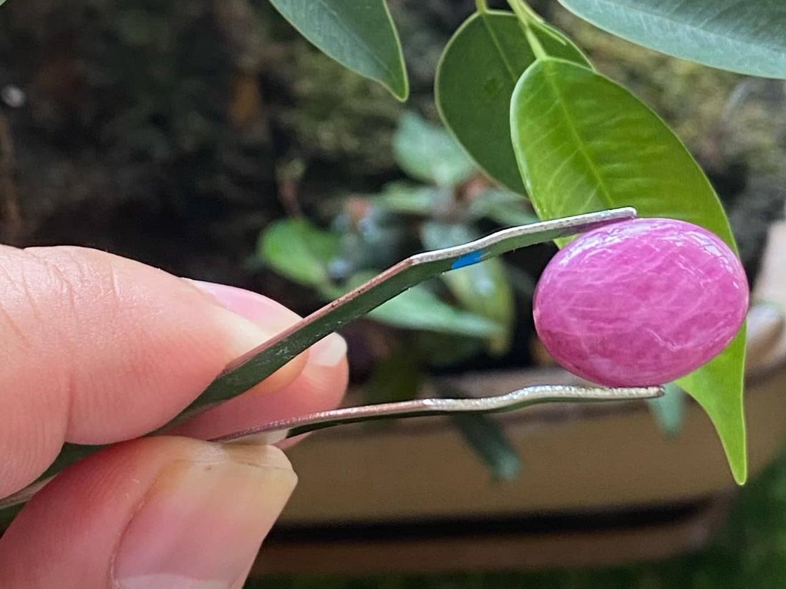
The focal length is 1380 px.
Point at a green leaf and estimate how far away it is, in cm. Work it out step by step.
Pixel: (623, 170)
Edge pixels: (546, 62), (743, 479)
Size in the image = √((743 - 546)² + (479 - 62)²) = 461 px
Real size ≈ 3.9 cm
Distance from the camera = focal length × real size / size in the image = 1380 × 3.9 / 461 = 11.7 cm
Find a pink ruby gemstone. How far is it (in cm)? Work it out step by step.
Pixel: (641, 301)
Edge pixels: (536, 322), (746, 282)
Size in the image = √((746 - 536)² + (322 - 282)²) = 214 px
Real size ≈ 1.6 cm
Distance from the camera = focal length × real size / size in the image = 1380 × 1.6 / 214 = 10.3 cm
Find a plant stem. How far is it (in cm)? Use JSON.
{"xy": [525, 19], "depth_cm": 12.4}
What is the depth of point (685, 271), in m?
0.102
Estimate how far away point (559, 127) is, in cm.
11.6
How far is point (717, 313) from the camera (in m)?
0.102
